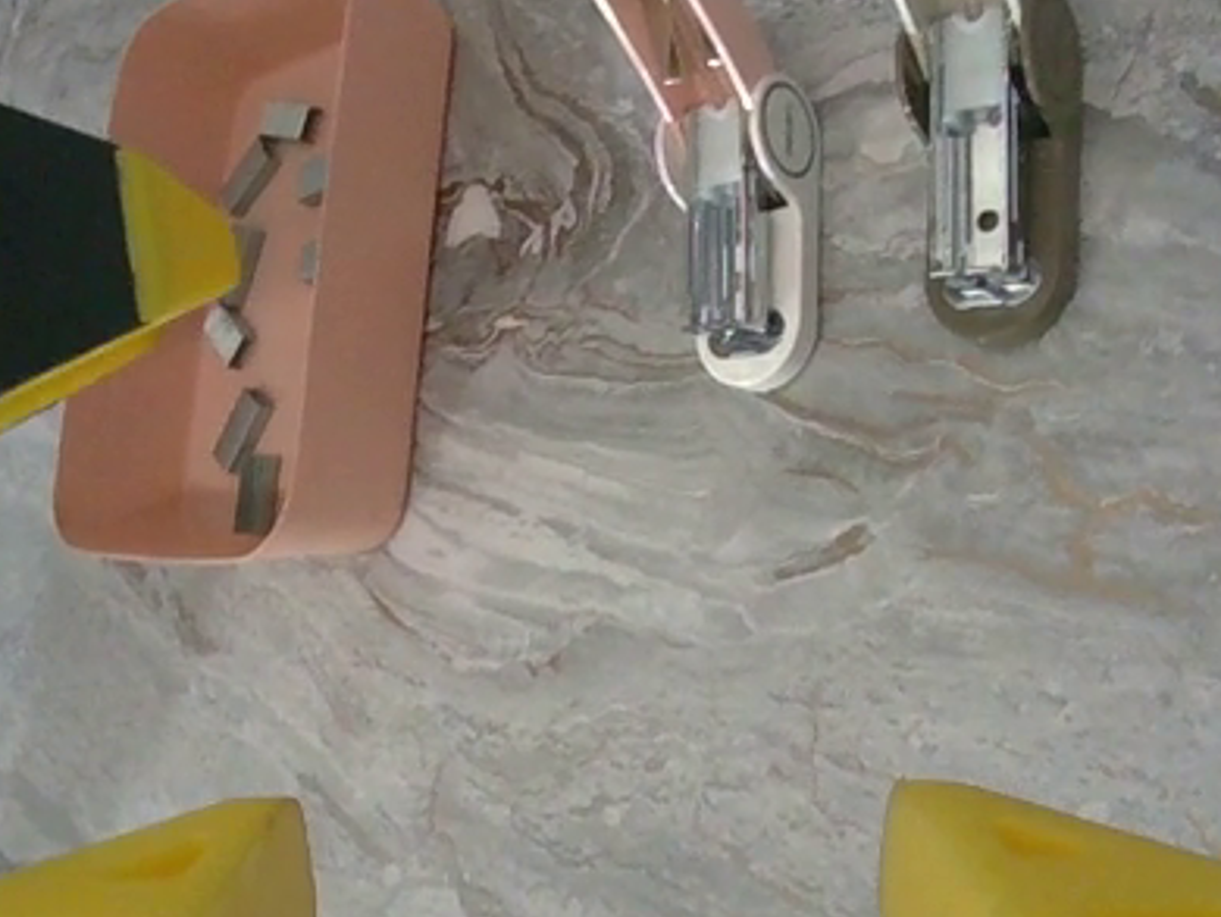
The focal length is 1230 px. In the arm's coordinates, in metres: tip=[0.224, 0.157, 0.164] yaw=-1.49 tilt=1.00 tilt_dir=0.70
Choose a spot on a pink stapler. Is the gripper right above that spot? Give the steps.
Pink stapler: pixel (680, 104)
Going straight down, the gripper lands at: (1206, 803)
Gap right in the picture ≈ -0.075 m
Gap up in the picture ≈ 0.147 m
Picture right, in the arm's axes = (cos(yaw), sin(yaw)) = (cos(-1.49), sin(-1.49)) = (0.081, -0.997)
Picture up, in the arm's axes = (-sin(yaw), cos(yaw)) = (0.997, 0.081)
Move = gap right × picture right + gap up × picture up = -0.075 × (0.081, -0.997) + 0.147 × (0.997, 0.081) = (0.140, 0.087) m
Goal = tip + move = (0.224, 0.157) + (0.140, 0.087) = (0.364, 0.244) m
Distance to move = √(0.140² + 0.087²) = 0.165 m
Lined up (within 0.02 m)? 0.165 ≥ 0.02, so no
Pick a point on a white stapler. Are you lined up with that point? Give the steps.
White stapler: pixel (956, 73)
Going straight down, the gripper lands at: (1206, 803)
Gap right in the picture ≈ -0.016 m
Gap up in the picture ≈ 0.131 m
Picture right, in the arm's axes = (cos(yaw), sin(yaw)) = (cos(-1.49), sin(-1.49)) = (0.081, -0.997)
Picture up, in the arm's axes = (-sin(yaw), cos(yaw)) = (0.997, 0.081)
Move = gap right × picture right + gap up × picture up = -0.016 × (0.081, -0.997) + 0.131 × (0.997, 0.081) = (0.129, 0.027) m
Goal = tip + move = (0.224, 0.157) + (0.129, 0.027) = (0.353, 0.184) m
Distance to move = √(0.129² + 0.027²) = 0.132 m
Lined up (within 0.02 m)? 0.132 ≥ 0.02, so no
